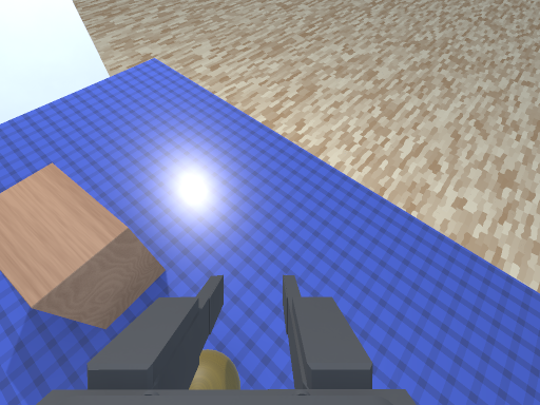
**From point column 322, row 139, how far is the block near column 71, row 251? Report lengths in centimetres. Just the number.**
118.8

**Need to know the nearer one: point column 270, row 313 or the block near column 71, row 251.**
block near column 71, row 251

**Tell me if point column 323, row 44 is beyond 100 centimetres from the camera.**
yes

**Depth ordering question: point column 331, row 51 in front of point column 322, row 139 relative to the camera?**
no

